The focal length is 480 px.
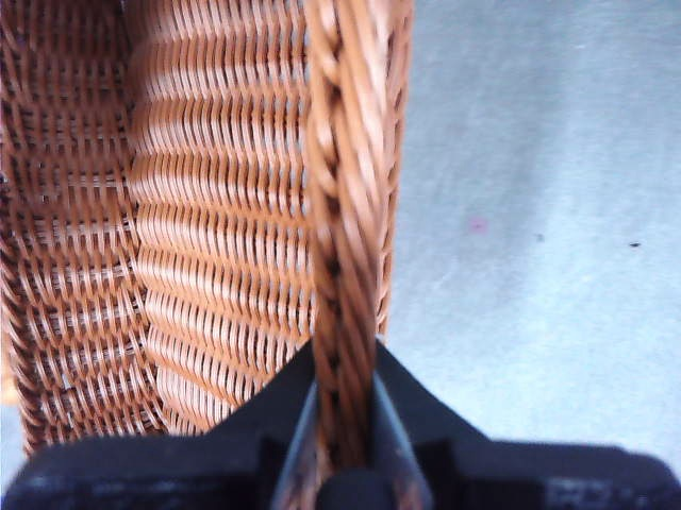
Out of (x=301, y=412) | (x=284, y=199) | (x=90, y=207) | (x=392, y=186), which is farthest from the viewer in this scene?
(x=90, y=207)

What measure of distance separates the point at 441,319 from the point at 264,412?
0.241m

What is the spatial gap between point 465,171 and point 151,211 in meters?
0.186

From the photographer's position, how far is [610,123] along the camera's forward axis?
287 mm

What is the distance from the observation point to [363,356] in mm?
104

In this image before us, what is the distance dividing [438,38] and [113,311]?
246mm

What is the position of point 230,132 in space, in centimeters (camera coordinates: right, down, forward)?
(-5.0, -5.1, 20.2)

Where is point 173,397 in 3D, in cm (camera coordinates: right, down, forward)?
(-9.0, 7.5, 24.9)

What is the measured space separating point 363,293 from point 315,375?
2.1 cm

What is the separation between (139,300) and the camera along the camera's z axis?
259mm

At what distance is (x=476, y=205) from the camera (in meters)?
0.304

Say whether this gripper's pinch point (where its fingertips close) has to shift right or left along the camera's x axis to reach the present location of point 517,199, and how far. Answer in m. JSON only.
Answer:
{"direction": "right", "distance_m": 0.105}

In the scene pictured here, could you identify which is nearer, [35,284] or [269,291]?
[269,291]

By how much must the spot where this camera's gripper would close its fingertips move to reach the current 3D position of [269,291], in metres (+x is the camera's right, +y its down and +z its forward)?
(-0.032, -0.010, 0.063)

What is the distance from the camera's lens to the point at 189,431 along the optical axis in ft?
0.795

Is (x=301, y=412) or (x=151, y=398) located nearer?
(x=301, y=412)

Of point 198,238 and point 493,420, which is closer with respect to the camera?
point 198,238

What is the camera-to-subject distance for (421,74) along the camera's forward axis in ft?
0.984

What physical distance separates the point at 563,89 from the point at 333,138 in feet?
0.803

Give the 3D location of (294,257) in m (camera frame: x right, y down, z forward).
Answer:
(-0.021, 0.002, 0.185)

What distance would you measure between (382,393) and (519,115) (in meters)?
0.248

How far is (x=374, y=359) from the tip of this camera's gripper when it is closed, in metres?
0.027

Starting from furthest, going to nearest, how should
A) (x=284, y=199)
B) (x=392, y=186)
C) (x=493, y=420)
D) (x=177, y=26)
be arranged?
1. (x=493, y=420)
2. (x=177, y=26)
3. (x=284, y=199)
4. (x=392, y=186)

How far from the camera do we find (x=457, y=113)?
29.9 cm

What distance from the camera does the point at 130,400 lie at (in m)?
0.255

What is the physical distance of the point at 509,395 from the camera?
315mm

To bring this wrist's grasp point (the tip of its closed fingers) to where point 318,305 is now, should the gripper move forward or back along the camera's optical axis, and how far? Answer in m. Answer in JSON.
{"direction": "back", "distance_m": 0.029}
